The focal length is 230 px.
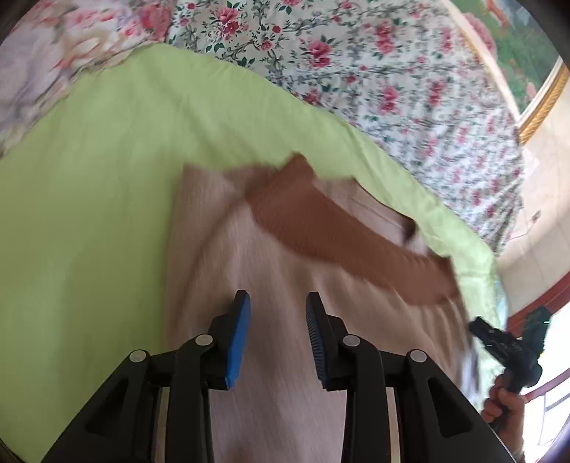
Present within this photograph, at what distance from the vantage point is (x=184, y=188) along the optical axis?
0.504 ft

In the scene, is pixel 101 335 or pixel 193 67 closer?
pixel 101 335

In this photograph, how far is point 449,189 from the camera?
0.437 metres

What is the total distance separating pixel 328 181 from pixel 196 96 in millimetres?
179

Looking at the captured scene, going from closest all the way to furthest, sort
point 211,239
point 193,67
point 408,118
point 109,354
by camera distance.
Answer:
point 109,354 → point 211,239 → point 193,67 → point 408,118

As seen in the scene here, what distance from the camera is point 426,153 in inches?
14.35

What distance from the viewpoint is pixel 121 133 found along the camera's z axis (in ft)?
0.469

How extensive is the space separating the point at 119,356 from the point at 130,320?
0.025 metres

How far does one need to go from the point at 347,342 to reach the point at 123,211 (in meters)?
0.153

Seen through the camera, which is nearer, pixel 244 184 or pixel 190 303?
pixel 190 303

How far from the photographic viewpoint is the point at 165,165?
0.515 feet

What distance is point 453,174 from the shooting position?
1.345 ft

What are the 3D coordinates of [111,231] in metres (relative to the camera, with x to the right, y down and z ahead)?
(-0.112, -0.001, 0.114)

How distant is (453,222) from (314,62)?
491mm

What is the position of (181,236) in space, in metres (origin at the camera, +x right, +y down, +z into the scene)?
(-0.068, 0.003, 0.138)

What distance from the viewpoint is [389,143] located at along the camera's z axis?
1.141 ft

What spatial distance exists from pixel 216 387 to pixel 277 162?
0.676 ft

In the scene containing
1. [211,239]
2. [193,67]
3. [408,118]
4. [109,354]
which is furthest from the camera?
[408,118]

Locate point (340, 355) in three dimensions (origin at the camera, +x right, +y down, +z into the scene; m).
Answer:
(0.021, 0.046, 0.073)

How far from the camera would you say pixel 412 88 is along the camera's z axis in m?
0.259

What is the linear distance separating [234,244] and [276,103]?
0.208 m

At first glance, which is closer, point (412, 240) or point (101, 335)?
point (101, 335)

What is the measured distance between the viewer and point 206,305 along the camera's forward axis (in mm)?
123
